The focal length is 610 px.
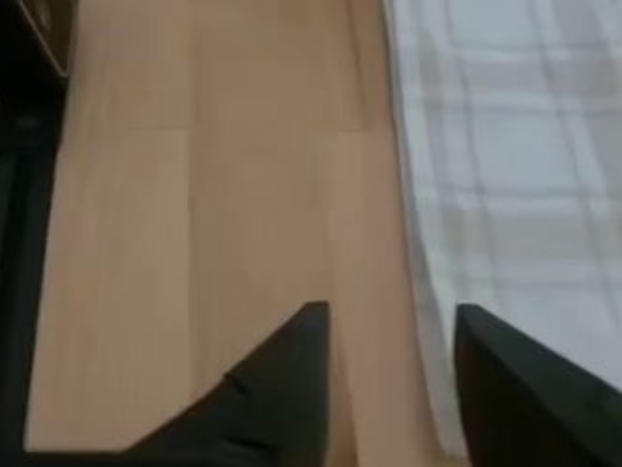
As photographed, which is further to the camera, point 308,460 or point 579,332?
point 579,332

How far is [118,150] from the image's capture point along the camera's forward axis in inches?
8.59

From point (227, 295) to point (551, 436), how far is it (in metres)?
0.14

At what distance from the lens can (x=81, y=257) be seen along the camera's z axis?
0.648ft

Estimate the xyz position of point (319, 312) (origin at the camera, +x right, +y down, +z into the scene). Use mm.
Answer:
(1, 13, 98)

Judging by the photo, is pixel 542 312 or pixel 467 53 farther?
pixel 467 53

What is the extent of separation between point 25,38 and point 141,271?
3.25 inches

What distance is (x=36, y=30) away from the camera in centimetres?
19.7

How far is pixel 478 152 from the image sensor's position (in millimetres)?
225

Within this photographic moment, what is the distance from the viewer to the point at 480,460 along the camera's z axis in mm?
89

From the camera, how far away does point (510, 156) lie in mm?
224

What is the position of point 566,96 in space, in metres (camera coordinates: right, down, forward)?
(0.104, -0.055, 0.240)

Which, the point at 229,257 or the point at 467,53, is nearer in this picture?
the point at 229,257

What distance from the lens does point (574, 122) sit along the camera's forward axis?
9.19 inches

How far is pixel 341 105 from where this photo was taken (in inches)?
9.19

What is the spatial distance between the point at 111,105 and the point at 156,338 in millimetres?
93

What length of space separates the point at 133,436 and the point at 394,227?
0.10 m

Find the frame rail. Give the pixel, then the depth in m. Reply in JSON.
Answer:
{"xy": [19, 256], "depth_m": 0.197}
